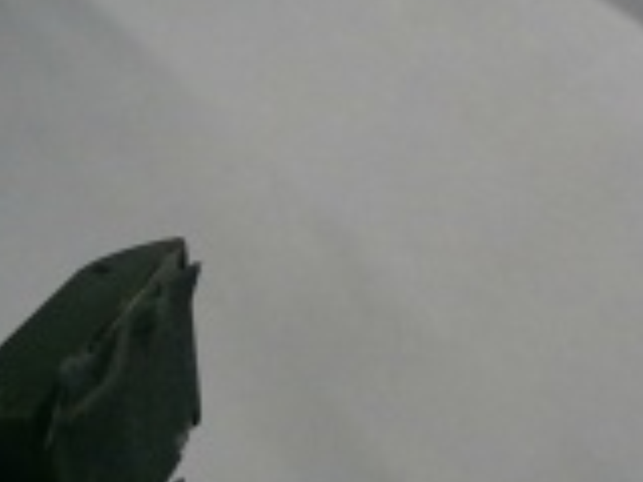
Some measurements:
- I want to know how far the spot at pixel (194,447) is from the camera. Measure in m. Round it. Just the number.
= 0.19
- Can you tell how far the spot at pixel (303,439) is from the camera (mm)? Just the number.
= 190
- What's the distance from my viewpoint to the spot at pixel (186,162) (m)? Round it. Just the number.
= 0.24
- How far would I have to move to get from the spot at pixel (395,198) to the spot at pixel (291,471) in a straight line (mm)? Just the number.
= 75
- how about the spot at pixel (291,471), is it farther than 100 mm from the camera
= yep
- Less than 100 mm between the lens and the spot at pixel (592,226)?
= nope
